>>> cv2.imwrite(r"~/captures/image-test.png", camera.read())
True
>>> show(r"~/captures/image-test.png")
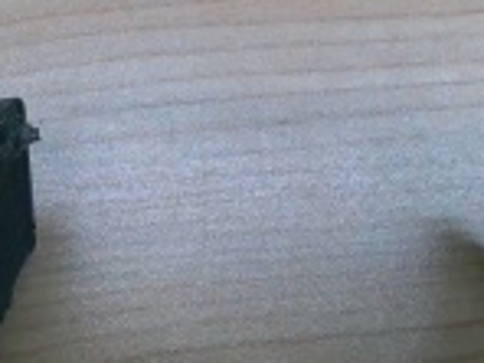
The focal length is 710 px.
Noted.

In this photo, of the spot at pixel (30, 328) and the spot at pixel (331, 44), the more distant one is the spot at pixel (331, 44).
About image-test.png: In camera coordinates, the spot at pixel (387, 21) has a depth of 5.0 inches.
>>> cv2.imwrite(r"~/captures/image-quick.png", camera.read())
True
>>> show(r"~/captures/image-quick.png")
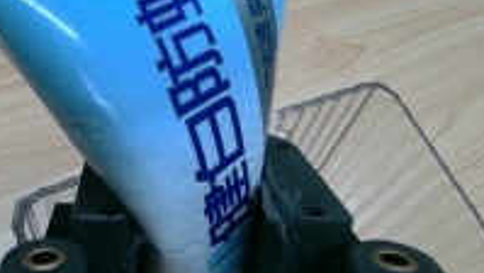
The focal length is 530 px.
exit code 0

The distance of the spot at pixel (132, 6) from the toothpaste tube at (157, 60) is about 0.3 inches.
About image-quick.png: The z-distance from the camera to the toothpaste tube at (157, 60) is 2.6 inches.
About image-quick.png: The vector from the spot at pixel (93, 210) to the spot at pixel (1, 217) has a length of 6.8 inches.
